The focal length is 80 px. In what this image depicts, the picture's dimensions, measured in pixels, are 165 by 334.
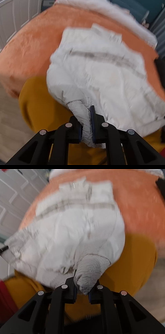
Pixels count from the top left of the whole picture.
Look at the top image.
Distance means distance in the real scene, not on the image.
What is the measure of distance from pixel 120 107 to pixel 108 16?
1144 millimetres

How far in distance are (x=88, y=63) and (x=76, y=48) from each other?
101 millimetres

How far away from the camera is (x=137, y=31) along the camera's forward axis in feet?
2.823

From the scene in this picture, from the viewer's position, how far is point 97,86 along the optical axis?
9.25 inches

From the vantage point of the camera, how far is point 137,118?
22.3 cm

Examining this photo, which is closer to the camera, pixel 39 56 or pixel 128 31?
pixel 39 56

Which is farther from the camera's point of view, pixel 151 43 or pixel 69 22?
pixel 151 43

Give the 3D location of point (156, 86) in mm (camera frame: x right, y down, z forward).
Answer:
(613, 24, 502)

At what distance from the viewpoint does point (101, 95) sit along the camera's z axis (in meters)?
0.222

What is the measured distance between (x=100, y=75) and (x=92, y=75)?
0.034 metres

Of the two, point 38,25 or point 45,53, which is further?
point 38,25

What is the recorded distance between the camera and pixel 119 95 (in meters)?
0.249

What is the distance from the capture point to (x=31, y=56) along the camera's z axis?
30.3 centimetres

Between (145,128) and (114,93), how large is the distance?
18.8 centimetres

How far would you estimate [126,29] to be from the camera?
2.870 ft

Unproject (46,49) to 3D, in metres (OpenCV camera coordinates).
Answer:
(-0.163, -0.148, 0.339)

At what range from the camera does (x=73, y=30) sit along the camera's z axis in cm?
38.3
